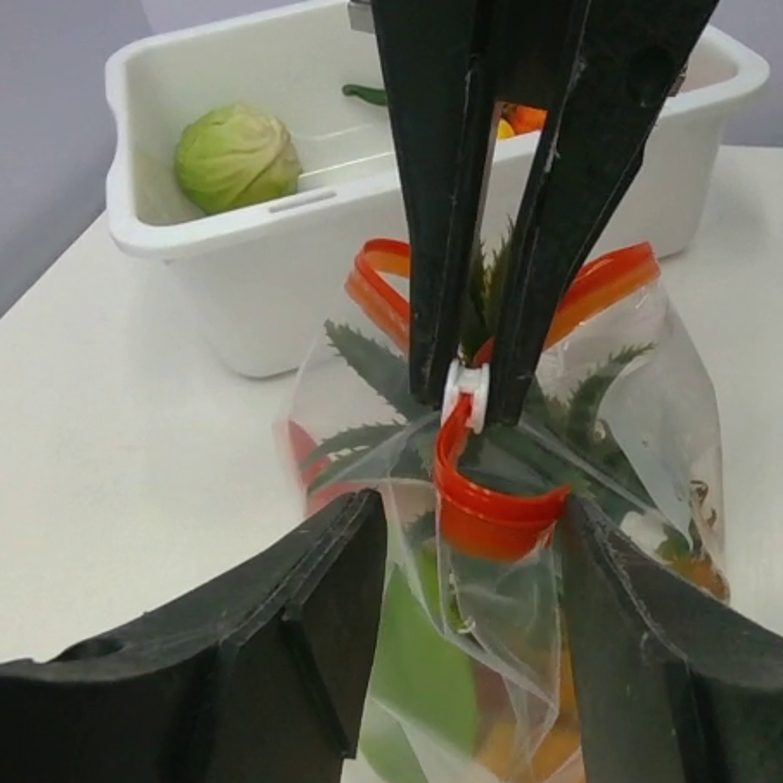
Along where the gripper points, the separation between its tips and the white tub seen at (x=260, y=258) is 10.6 inches.
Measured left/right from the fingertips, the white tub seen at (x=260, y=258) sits 5.3 inches left.
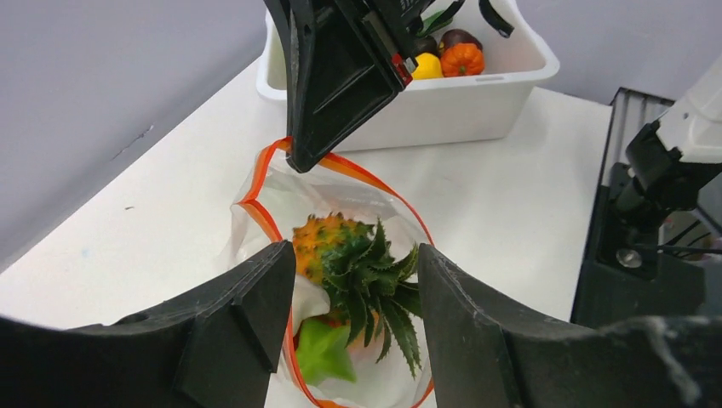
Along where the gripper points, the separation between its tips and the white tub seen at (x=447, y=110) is 14.6 inches.
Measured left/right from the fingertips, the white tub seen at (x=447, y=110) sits 4.7 inches right.
